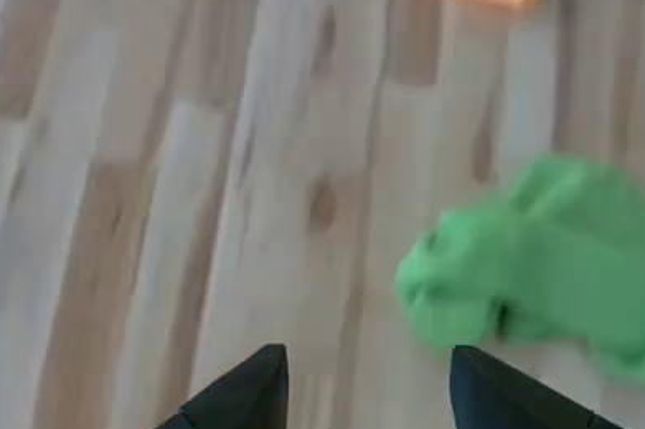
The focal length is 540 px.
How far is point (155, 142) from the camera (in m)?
0.35
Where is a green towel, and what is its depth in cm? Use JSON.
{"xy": [563, 292], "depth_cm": 31.8}
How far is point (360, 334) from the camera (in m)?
0.34
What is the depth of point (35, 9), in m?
0.36
